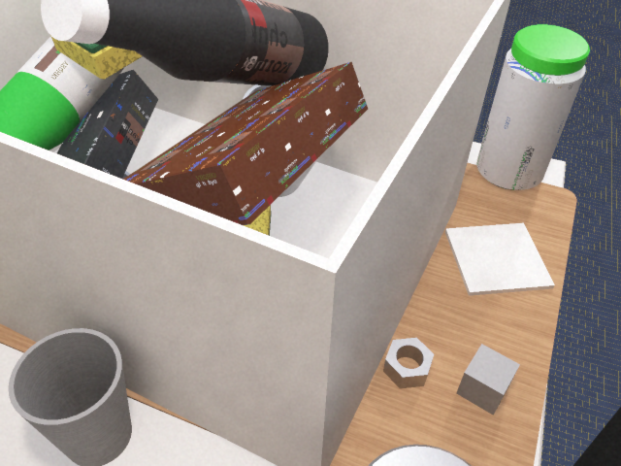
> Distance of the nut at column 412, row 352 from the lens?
about 46.2 cm
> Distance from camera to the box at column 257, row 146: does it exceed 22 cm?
yes
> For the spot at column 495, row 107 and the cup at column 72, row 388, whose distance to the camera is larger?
the spot at column 495, row 107
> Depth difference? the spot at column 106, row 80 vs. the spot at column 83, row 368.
about 11.0 cm
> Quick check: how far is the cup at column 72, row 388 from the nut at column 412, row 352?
about 24.6 cm
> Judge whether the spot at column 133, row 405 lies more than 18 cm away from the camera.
yes
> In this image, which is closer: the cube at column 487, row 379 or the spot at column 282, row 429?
the spot at column 282, row 429
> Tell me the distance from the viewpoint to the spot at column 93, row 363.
about 40.3 cm
